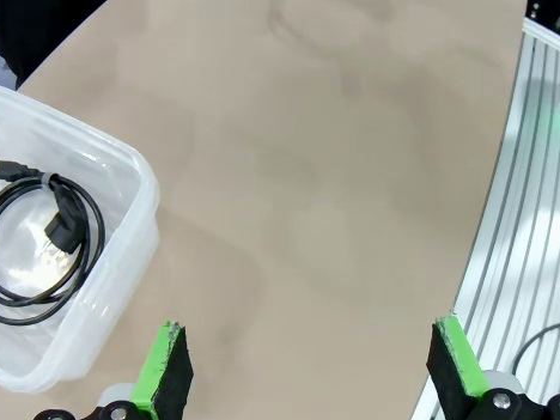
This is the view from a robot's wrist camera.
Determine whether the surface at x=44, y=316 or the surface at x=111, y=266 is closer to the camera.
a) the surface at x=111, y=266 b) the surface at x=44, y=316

a

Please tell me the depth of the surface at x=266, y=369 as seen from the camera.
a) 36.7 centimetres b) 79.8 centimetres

a

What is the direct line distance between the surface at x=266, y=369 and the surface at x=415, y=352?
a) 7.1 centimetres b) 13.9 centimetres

b

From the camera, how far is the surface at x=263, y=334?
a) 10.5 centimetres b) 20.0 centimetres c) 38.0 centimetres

c

